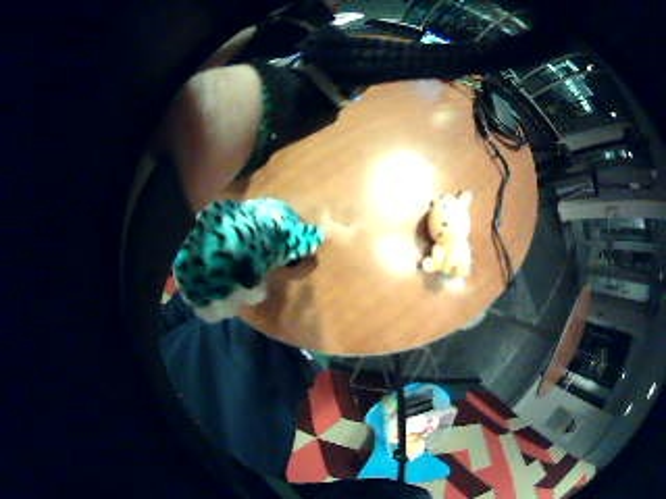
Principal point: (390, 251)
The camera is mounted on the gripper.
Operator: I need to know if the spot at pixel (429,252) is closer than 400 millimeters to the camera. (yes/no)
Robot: Yes.
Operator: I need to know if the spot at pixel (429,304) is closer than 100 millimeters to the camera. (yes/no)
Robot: No.
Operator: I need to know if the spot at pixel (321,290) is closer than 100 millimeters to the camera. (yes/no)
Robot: No.
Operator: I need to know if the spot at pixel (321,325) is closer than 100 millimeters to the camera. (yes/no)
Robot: No.
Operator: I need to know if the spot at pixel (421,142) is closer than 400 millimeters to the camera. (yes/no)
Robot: Yes.
